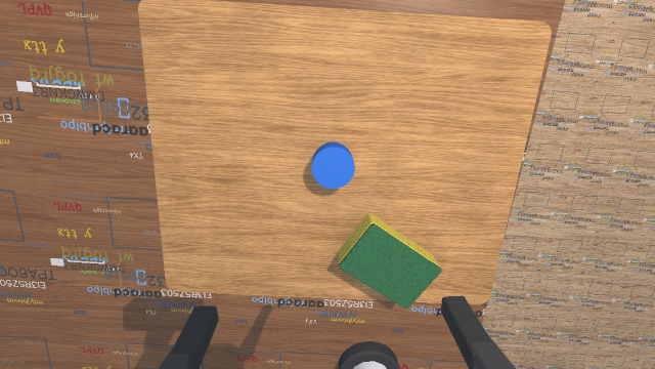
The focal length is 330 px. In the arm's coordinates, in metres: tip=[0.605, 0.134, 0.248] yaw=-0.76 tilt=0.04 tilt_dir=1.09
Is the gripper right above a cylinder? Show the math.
Cylinder: at (333, 165)
Going straight down, the gripper lands at: (326, 157)
Error right in the picture ≈ 0.007 m
Error up in the picture ≈ -0.009 m
Picture right, in the arm's axes = (cos(yaw), sin(yaw)) = (cos(-0.76), sin(-0.76)) = (0.725, -0.689)
Picture up, in the arm's axes = (-sin(yaw), cos(yaw)) = (0.689, 0.725)
Move = error right * picture right + error up * picture up = 0.007 * (0.725, -0.689) + (-0.009) * (0.689, 0.725) = (-0.001, -0.011) m
Goal = tip + move = (0.605, 0.134) + (-0.001, -0.011) = (0.604, 0.123) m
Length of the move = sqrt((-0.001)^2 + (-0.011)^2) = 0.011 m
Lined up (within 0.02 m)? 0.011 < 0.02, so yes
